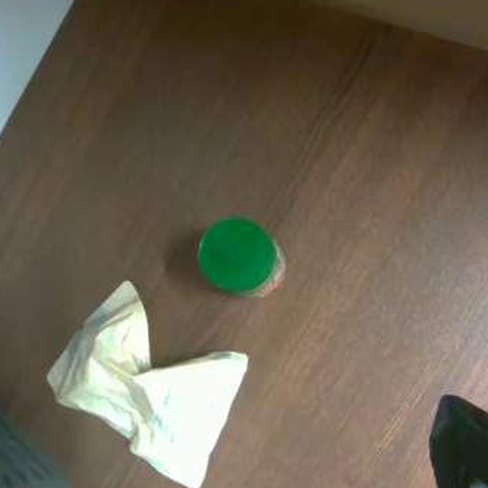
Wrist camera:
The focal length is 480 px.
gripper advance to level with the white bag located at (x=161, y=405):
11 inches
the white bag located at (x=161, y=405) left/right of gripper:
Left
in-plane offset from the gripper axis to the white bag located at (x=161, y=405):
Left: 1 inch and down: 10 inches
